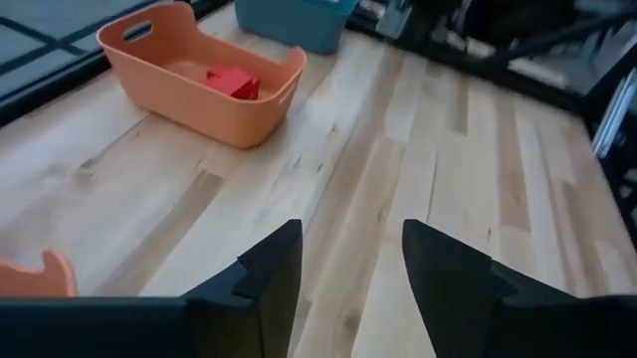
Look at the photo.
Prompt: Can you tell how far the spot at (327, 191) is from the camera?
Response: about 36.7 cm

Prompt: ok so the spot at (155, 216) and the spot at (390, 158), which one is further away from the camera in this shot
Response: the spot at (390, 158)

Prompt: Measured from the camera, is the spot at (514, 163) farther than the spot at (415, 65)?
Response: no

Prompt: Need the closer of the spot at (269, 68) and the spot at (142, 281) to the camera.
Response: the spot at (142, 281)

Prompt: Please determine how far apart the spot at (390, 158) and the spot at (142, 281) are.
Response: about 31.2 cm

Prompt: Based on this photo, what's the distance between the spot at (514, 163) and the spot at (269, 68)?
Response: about 38.4 cm

